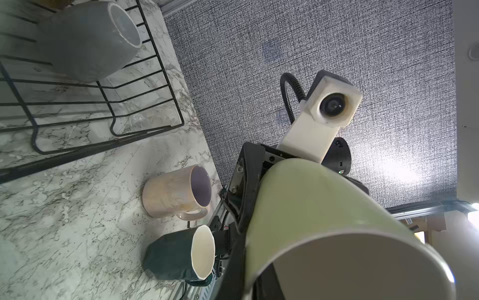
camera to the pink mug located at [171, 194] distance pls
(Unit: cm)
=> The depth is 31.7 centimetres.
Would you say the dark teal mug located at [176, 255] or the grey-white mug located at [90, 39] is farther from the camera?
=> That would be the dark teal mug.
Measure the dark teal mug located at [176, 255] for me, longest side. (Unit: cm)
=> It comes to about 12.9 centimetres.
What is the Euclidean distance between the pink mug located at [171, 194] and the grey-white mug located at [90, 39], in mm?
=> They're about 242 millimetres apart.
